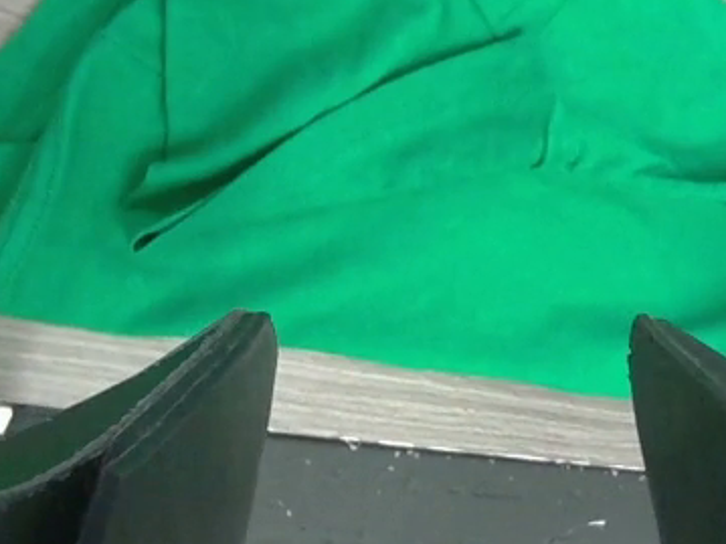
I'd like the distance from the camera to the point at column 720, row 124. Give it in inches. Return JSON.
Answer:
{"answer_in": 15.0}
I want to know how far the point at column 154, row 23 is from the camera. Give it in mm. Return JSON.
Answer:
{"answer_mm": 253}
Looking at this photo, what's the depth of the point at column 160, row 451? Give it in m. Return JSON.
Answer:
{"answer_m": 0.091}
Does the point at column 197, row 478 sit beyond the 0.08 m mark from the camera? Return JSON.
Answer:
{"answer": true}
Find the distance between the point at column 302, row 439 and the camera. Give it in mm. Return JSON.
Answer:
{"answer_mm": 333}
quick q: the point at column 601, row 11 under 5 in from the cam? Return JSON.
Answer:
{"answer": false}
